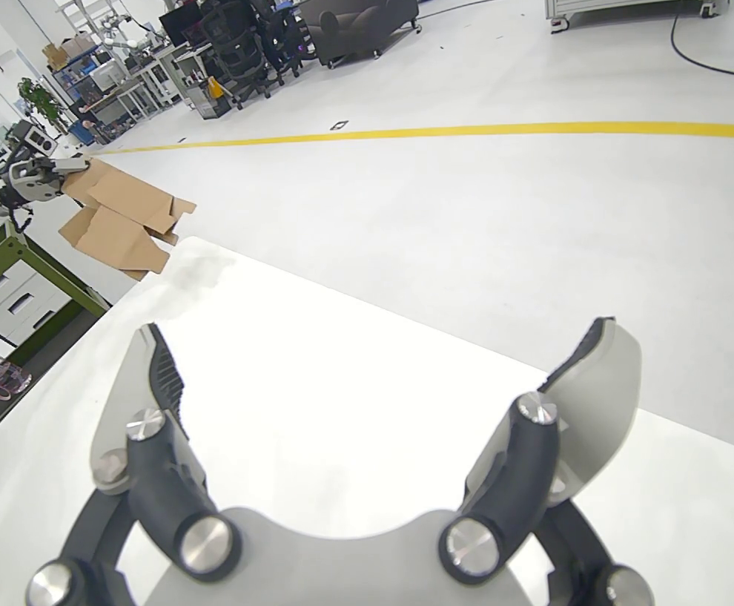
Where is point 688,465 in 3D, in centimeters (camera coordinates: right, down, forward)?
(23.7, 12.0, 24.5)

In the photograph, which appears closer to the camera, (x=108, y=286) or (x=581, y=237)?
(x=581, y=237)

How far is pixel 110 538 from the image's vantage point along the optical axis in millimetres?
68

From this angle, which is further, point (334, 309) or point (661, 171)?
point (661, 171)

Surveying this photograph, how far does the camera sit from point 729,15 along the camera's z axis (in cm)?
181.1

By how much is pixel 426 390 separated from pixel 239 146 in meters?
3.253

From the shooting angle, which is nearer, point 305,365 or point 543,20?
point 305,365

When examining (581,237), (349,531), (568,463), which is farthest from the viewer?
(581,237)

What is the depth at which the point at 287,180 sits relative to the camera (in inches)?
88.82

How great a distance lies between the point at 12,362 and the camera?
2.976 ft

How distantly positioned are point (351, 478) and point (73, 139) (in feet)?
19.211

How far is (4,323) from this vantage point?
1.171 metres

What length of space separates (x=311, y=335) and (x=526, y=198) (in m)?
1.269

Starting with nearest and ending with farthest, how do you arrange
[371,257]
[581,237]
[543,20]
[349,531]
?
[349,531]
[581,237]
[371,257]
[543,20]

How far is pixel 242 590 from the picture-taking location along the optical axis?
2.05 inches

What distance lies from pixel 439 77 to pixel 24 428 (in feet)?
9.752

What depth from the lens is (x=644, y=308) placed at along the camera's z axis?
0.952 m

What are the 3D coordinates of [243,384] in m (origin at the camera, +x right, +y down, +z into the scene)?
(-0.161, 0.103, 0.457)

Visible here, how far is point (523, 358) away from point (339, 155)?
1.778m

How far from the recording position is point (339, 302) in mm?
487

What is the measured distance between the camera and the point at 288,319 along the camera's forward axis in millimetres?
504

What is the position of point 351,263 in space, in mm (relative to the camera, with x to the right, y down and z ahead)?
(-69, -183, 1520)

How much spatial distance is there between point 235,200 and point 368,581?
8.310ft
